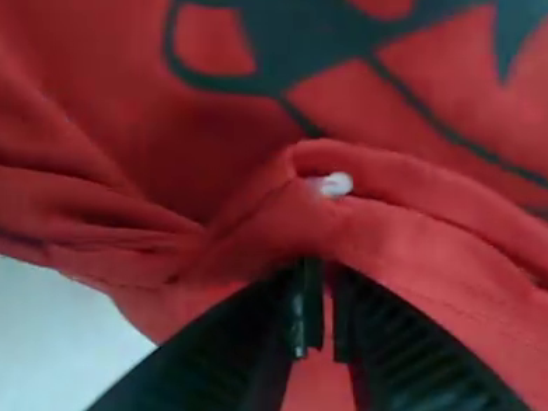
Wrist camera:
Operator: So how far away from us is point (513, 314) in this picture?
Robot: Approximately 14.4 cm.
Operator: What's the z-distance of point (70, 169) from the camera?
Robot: Approximately 14.4 cm.
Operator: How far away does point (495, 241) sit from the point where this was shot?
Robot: Approximately 14.1 cm.
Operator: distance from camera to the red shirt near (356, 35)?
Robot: Approximately 13.4 cm.
